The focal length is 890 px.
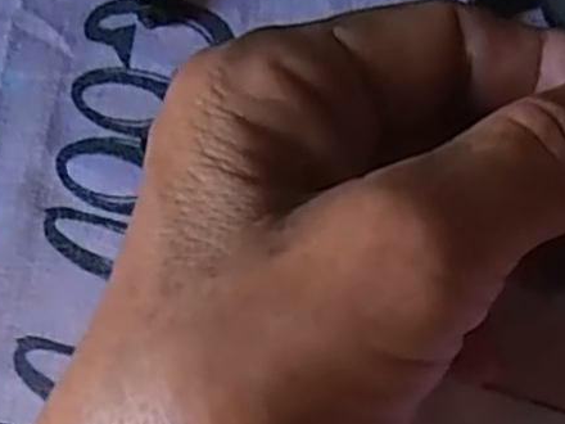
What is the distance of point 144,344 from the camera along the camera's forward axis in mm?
122

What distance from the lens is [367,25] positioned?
159 millimetres

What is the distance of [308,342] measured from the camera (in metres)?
0.117

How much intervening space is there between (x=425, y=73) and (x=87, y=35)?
11.1cm

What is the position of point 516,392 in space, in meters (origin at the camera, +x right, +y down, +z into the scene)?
(0.051, 0.040, 0.198)

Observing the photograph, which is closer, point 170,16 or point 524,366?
point 524,366

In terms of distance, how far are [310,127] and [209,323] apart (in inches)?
1.60

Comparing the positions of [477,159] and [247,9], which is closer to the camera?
[477,159]

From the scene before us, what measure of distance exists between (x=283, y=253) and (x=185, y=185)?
2.2 cm

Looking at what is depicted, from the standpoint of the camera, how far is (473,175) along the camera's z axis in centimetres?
13.0

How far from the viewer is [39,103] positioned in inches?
8.96

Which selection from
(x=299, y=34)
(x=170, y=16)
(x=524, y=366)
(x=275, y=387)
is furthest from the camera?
(x=170, y=16)

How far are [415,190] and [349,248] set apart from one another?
13 millimetres

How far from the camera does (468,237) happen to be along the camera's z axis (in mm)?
126

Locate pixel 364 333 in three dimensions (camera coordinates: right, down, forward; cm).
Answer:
(1.1, 1.6, 11.8)

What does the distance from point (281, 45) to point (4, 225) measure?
98 millimetres

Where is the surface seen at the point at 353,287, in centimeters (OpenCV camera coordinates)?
(0.9, 1.0, 11.9)

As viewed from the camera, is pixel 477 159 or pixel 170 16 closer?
pixel 477 159

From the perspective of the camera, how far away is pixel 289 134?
0.471ft

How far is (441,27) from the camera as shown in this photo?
16.2 cm

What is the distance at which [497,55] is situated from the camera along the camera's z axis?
166 millimetres

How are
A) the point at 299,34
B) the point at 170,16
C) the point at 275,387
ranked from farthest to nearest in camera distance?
the point at 170,16
the point at 299,34
the point at 275,387
